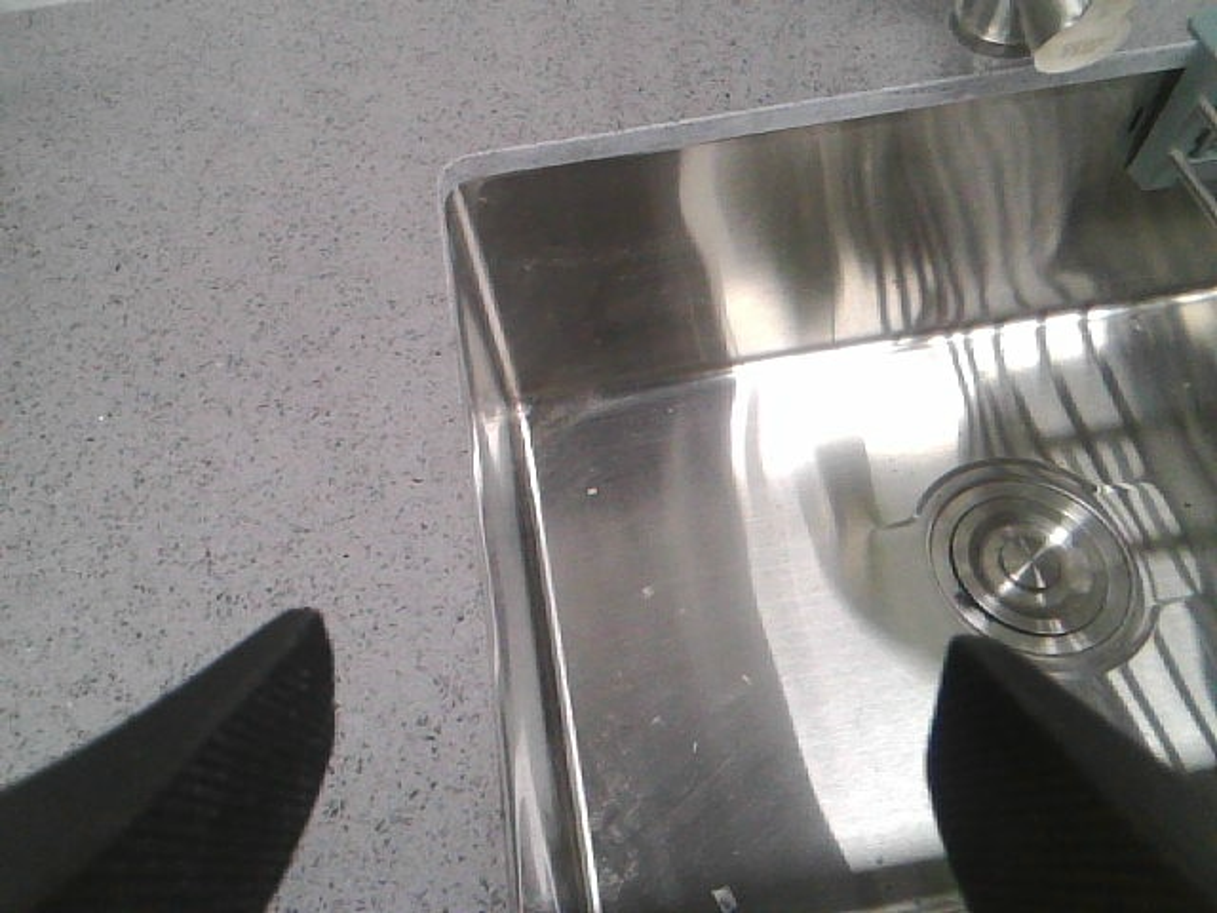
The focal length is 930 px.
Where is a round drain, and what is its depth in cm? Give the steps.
Pixel: (1029, 560)
Edges: (1010, 460), (1054, 659)
Size in pixels = √((1054 − 1010)² + (659 − 460)²) = 204 px
True size ≈ 11.8 cm
Depth = focal length × true size / size in pixels = 930 × 11.8 / 204 = 53.8 cm
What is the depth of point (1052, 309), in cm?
60.1
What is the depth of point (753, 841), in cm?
45.2
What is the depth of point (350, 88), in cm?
47.1
